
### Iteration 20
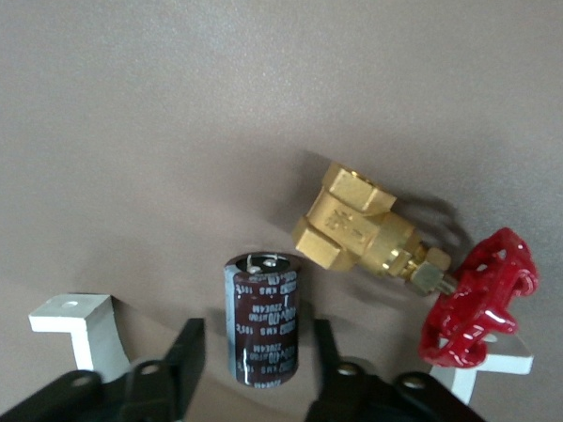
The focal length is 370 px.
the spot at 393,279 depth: 15.2cm

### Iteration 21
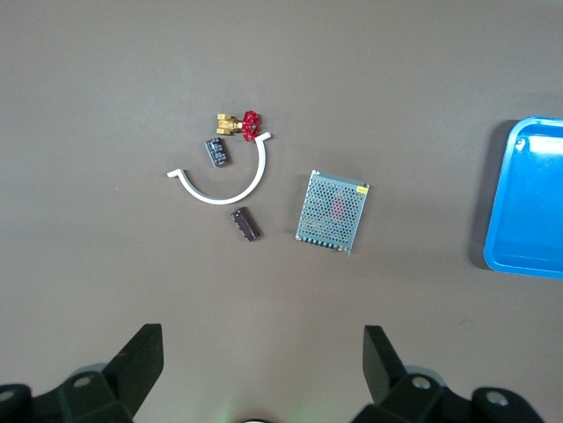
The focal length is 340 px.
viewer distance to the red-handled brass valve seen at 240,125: 58.5cm
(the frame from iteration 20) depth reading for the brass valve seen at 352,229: 12.7cm
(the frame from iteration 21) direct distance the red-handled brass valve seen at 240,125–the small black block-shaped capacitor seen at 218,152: 6.0cm
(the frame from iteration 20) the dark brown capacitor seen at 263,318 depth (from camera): 13.2cm
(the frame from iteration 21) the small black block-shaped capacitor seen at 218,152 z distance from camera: 59.6cm
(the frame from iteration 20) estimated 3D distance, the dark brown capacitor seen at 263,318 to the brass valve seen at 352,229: 4.6cm
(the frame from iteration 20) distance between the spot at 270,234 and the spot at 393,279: 5.5cm
